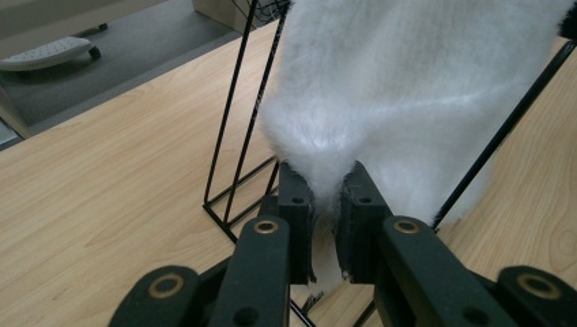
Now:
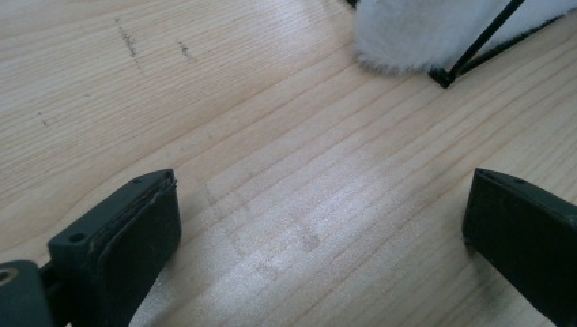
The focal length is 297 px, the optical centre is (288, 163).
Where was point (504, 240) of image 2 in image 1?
on the gripper
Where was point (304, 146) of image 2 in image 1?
out of view
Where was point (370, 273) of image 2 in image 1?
out of view
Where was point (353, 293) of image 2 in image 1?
out of view
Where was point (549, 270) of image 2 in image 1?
on the gripper
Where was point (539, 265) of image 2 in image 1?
on the gripper
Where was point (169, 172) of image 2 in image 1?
on the gripper
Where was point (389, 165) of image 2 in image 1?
out of view
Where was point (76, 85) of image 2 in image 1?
out of view
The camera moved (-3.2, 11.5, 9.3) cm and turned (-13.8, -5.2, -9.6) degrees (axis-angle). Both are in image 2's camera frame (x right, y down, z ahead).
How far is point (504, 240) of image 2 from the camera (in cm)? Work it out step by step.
Match in image 1: it moves with the camera, so can't triangulate
Depth ≈ 7.3 cm
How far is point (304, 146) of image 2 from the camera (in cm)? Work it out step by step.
Match in image 1: out of view, so can't triangulate
Depth ≈ 11.3 cm
